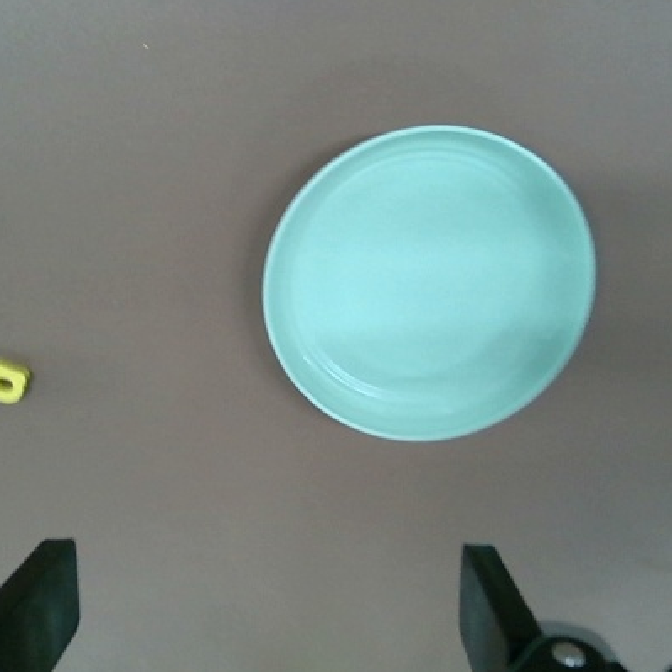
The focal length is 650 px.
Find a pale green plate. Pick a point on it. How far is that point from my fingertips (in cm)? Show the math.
Where the fingertips would meet: at (274, 558), depth ≈ 16.4 cm
Pale green plate: at (430, 282), depth ≈ 40.8 cm
Forward = object depth − fingertip depth = 40.8 − 16.4 = 24.4 cm
Right of the fingertips ≈ 8.1 cm
Down from the fingertips ≈ -8.4 cm
Straight-line distance = √(forward² + right² + down²) = √(24.4² + 8.1² + (-8.4)²) = 27.0 cm
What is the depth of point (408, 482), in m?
0.47
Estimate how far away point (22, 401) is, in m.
0.43
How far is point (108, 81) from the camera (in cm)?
36.4
